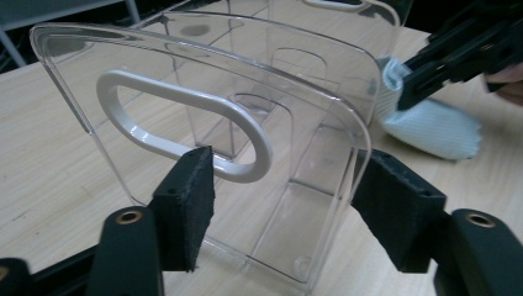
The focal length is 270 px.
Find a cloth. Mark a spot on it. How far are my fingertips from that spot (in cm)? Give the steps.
Where the fingertips would meet: at (284, 165), depth ≈ 11.4 cm
Cloth: at (433, 126), depth ≈ 22.7 cm
Forward = object depth - fingertip depth = 22.7 - 11.4 = 11.3 cm
Right of the fingertips ≈ 13.7 cm
Down from the fingertips ≈ -2.6 cm
Straight-line distance = √(forward² + right² + down²) = √(11.3² + 13.7² + (-2.6)²) = 17.9 cm
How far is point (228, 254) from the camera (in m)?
0.19
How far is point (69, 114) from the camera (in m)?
0.30
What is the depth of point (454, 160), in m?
0.25
